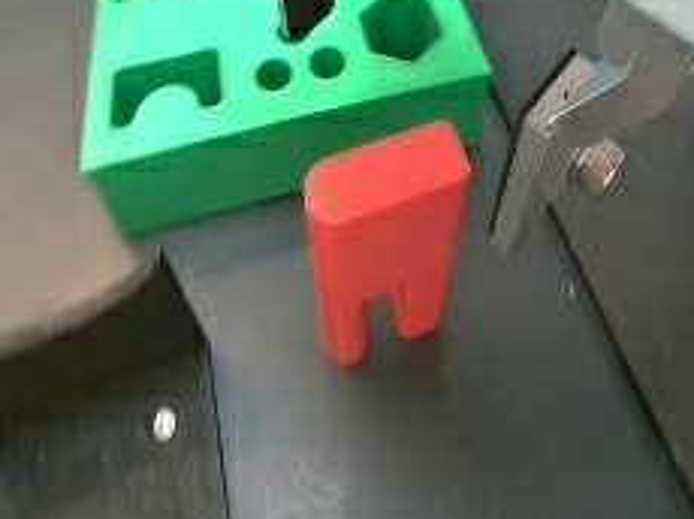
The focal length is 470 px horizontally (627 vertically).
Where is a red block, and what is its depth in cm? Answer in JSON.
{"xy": [384, 215], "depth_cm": 17.4}
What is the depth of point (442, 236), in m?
0.198
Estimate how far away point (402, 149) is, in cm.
18.3
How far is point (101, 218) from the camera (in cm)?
28.8
